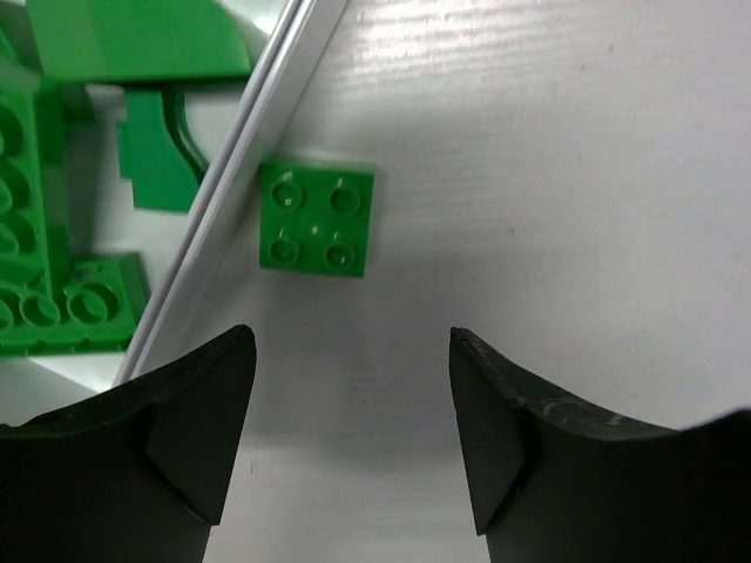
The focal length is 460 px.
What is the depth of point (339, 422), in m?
0.181
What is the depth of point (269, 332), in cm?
16.7
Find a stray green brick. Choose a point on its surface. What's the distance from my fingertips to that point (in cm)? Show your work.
Where the fingertips would meet: pixel (350, 337), depth ~ 14.9 cm
Stray green brick: pixel (317, 218), depth ~ 13.3 cm
Forward = object depth - fingertip depth = 13.3 - 14.9 = -1.6 cm
Right of the fingertips ~ -0.9 cm
Down from the fingertips ~ -3.6 cm
Total distance = sqrt(forward**2 + right**2 + down**2) = sqrt((-1.6)**2 + (-0.9)**2 + (-3.6)**2) = 4.0 cm
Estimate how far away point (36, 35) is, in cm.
10.0
